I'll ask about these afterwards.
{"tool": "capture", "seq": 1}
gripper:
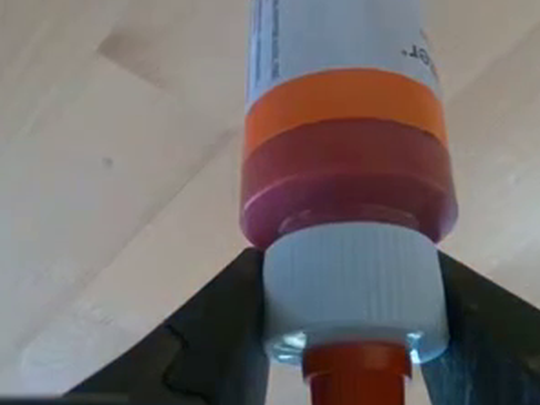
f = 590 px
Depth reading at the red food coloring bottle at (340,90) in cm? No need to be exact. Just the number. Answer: 9
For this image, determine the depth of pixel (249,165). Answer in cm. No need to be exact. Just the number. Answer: 10
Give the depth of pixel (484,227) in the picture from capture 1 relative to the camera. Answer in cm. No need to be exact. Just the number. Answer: 23
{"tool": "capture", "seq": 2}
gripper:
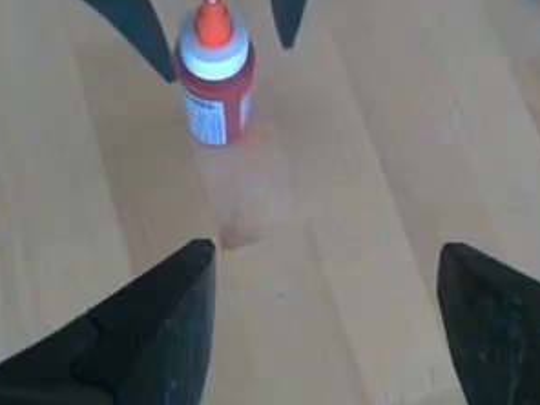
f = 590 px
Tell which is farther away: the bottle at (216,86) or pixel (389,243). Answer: pixel (389,243)
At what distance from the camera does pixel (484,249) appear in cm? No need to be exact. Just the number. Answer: 31
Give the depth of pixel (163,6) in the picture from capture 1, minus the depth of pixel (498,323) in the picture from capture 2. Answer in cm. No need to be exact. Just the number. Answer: 6
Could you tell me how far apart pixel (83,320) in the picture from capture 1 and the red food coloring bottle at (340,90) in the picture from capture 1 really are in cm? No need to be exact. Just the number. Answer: 17
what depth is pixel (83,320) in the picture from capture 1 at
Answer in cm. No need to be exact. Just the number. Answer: 23
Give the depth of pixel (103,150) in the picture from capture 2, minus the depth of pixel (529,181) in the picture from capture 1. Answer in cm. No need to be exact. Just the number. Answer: 9
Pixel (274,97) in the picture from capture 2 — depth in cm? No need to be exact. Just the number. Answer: 32
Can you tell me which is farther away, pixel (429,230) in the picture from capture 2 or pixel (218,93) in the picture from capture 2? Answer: pixel (429,230) in the picture from capture 2
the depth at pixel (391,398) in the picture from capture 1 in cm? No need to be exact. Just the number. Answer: 8
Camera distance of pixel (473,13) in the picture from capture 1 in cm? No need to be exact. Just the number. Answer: 16
